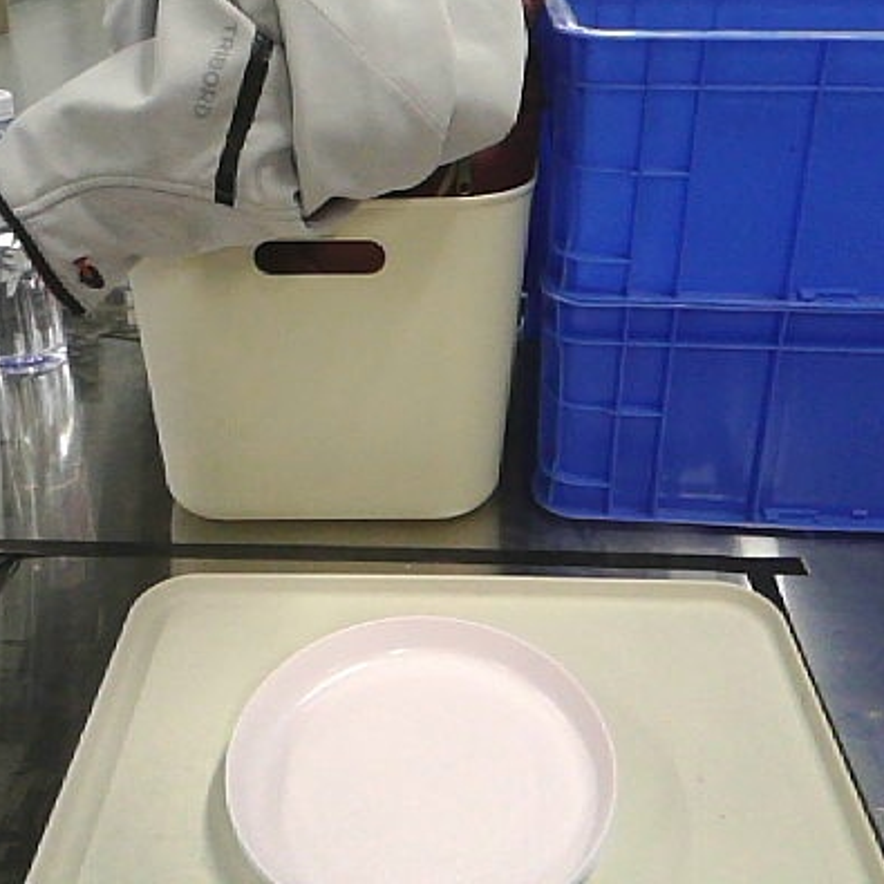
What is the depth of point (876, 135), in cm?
62.3
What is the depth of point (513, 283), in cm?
66.7
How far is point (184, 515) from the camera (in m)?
0.741
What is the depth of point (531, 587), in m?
0.661
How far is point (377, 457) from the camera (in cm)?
70.4
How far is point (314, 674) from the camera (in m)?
0.587
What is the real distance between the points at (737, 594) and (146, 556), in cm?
37.1
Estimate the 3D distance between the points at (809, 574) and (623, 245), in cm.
24.6
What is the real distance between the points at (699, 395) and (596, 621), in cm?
15.6
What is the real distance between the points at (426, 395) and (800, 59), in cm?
28.9
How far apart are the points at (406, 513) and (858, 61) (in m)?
0.385
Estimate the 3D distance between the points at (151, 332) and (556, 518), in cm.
29.1
